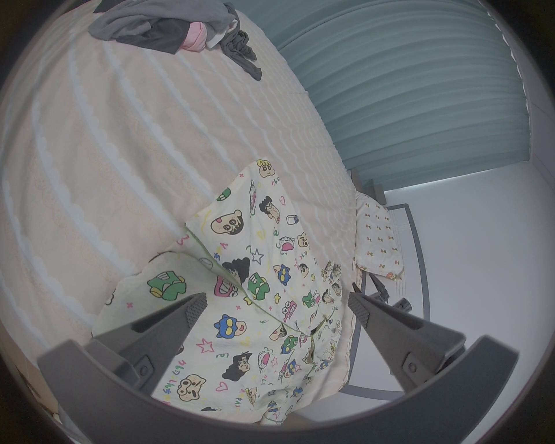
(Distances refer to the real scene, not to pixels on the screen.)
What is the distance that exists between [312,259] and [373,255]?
650mm

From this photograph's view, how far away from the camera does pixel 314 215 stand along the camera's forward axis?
0.478 meters

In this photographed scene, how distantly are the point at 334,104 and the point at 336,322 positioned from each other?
147.2cm

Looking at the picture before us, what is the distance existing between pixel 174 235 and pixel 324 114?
144.3 centimetres

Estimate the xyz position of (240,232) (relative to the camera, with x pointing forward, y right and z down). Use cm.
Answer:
(23.0, -5.6, 1.6)

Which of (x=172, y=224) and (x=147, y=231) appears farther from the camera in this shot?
(x=172, y=224)

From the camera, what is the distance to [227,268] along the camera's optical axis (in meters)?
0.201

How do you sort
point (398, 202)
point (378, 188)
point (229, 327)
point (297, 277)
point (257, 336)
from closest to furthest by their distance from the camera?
1. point (229, 327)
2. point (257, 336)
3. point (297, 277)
4. point (398, 202)
5. point (378, 188)

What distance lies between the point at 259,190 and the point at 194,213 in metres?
0.134

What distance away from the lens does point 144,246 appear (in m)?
0.135

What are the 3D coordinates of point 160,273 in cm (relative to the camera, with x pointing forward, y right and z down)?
(13.5, -12.9, 5.6)

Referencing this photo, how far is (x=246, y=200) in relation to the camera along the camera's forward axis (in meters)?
0.252

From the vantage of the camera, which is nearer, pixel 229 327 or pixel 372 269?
pixel 229 327

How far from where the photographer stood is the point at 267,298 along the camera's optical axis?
0.259m

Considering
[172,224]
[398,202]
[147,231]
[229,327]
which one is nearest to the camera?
[147,231]

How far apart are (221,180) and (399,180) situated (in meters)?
1.811

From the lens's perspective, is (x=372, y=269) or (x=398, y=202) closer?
(x=372, y=269)

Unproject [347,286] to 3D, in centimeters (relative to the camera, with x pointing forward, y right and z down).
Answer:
(64.3, 33.7, 30.6)

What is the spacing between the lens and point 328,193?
62.8 centimetres

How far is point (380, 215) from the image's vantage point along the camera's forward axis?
1049 millimetres

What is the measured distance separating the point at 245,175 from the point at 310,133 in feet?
1.697

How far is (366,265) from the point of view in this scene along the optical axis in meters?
0.812

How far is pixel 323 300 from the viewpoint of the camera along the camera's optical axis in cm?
42.5
